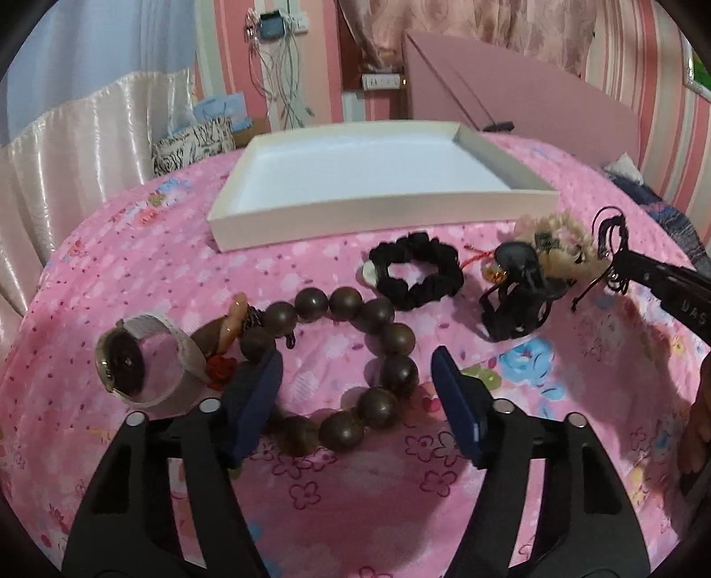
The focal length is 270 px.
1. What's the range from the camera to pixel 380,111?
~99.2 centimetres
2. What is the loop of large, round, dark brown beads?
A beaded bracelet or necklace
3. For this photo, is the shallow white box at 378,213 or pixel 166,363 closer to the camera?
pixel 166,363
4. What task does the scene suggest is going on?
It looks like small accessories on the bed are to be picked up, perhaps to go into the open tray.
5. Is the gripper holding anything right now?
No, its jaws are open and empty
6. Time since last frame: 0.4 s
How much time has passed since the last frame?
0.4 s
